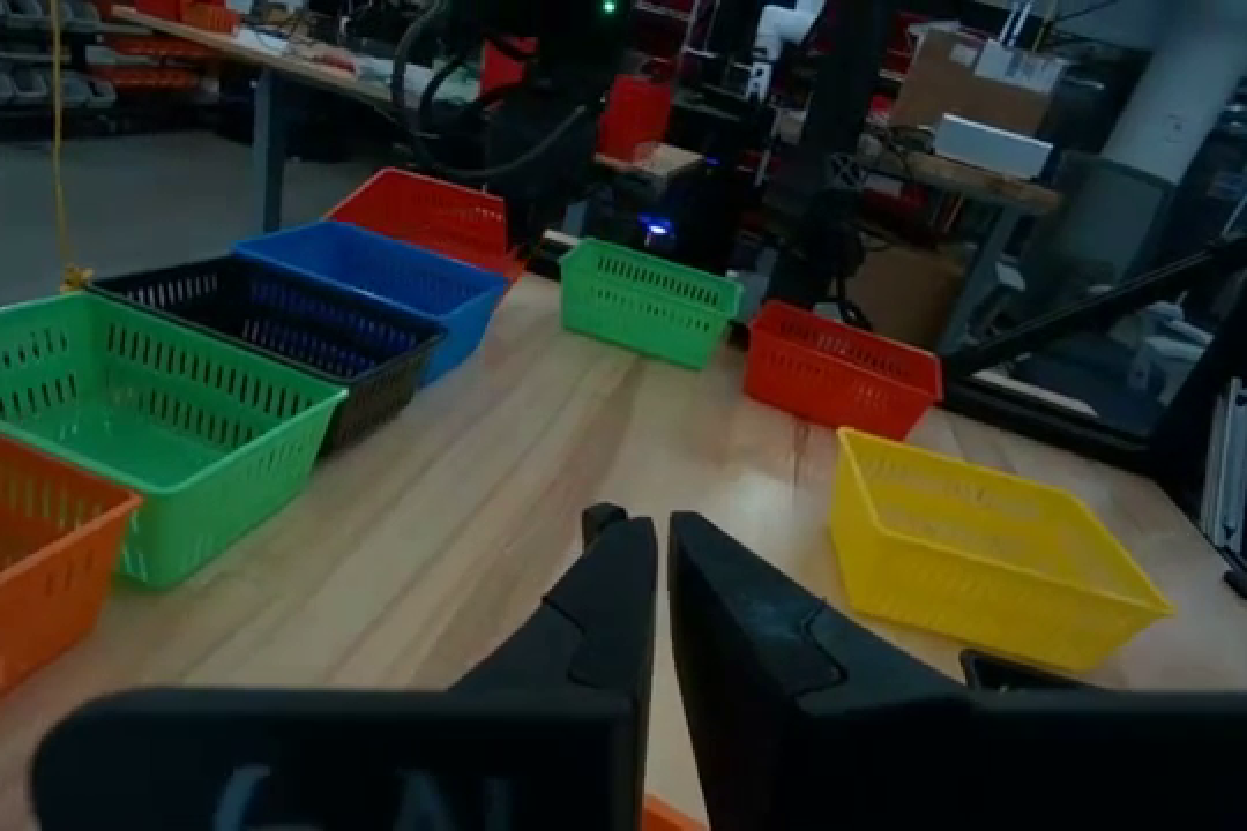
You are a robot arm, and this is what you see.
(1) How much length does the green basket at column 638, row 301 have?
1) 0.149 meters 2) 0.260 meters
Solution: 1
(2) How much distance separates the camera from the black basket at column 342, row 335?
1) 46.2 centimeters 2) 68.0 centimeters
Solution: 1
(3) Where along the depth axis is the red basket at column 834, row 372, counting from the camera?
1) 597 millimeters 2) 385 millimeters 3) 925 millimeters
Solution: 1
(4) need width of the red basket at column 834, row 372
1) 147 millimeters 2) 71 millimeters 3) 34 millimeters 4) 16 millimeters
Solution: 1
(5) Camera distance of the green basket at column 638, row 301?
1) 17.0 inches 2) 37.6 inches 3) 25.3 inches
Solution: 3
